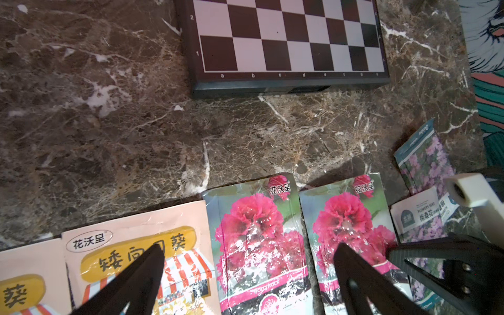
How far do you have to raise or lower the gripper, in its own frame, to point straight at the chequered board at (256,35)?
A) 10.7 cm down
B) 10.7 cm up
B)
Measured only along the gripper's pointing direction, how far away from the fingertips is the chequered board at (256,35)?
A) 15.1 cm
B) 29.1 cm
A)
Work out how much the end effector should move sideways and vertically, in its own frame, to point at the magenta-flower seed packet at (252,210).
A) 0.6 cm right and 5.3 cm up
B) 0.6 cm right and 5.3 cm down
B)
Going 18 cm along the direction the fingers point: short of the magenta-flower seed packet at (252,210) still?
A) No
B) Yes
A)
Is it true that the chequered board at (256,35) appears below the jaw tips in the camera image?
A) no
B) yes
A)
